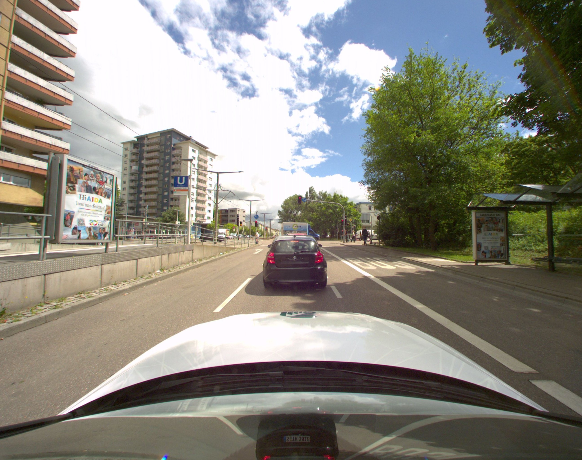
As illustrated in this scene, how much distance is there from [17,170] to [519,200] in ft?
121

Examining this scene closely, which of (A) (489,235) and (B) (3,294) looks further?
(A) (489,235)

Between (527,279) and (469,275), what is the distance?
4.18 feet

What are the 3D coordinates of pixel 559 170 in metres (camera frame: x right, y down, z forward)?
(28.91, -6.30, 23.82)

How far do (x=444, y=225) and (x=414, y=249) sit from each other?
8410mm

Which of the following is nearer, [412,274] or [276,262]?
[276,262]

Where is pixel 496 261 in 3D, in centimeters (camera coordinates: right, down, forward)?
(874, 142, 945)

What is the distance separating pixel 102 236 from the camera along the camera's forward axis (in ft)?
18.2

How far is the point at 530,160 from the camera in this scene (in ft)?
69.4

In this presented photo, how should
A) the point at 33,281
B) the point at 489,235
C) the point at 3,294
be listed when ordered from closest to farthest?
the point at 3,294 → the point at 33,281 → the point at 489,235

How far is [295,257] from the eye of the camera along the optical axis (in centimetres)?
540

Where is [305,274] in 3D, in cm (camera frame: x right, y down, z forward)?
(27, 110, 535)

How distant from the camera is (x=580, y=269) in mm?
8225

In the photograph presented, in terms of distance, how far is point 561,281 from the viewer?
5.71 meters

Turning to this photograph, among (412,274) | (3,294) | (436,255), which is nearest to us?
(3,294)

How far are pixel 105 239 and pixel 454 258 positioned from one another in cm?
1340

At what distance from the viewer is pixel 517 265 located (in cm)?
845

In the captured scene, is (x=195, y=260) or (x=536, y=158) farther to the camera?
(x=536, y=158)

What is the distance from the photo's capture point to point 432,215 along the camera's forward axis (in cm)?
1541

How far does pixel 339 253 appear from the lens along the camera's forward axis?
1499 cm

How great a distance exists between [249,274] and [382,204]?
11331 millimetres

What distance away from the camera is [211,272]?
8328 millimetres

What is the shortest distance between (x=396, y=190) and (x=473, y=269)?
7735mm
